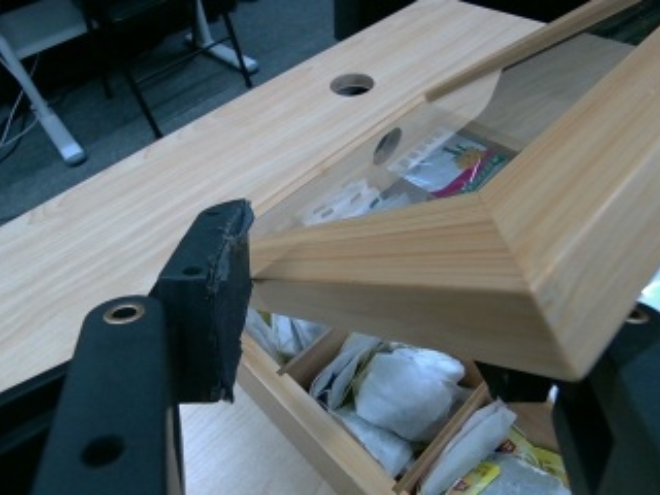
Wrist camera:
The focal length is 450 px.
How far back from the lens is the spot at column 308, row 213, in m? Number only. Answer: 0.278
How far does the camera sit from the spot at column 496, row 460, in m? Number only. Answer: 0.214
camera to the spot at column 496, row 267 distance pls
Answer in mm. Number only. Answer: 64
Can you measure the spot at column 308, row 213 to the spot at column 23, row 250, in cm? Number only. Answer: 27.1
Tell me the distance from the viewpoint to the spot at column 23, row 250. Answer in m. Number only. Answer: 0.377
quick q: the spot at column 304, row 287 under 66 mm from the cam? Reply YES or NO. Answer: NO.
